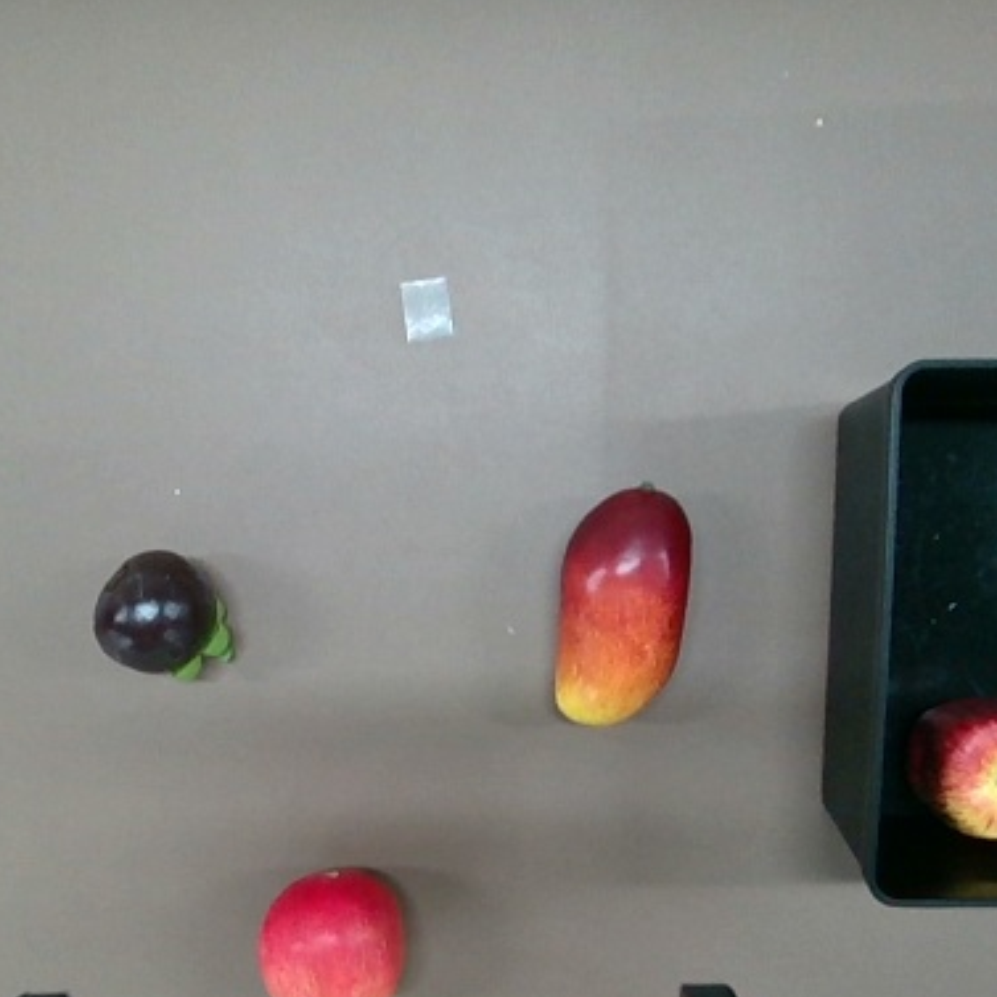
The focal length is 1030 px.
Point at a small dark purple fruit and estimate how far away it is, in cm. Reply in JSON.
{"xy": [159, 620], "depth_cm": 50.3}
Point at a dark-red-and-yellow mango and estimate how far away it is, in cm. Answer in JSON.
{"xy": [630, 546], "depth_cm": 48.8}
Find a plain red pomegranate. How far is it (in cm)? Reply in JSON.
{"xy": [329, 945], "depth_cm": 51.4}
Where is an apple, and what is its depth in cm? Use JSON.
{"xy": [987, 757], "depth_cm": 48.6}
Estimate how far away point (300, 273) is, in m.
0.525
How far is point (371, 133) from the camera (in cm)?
51.4
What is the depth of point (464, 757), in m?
0.559
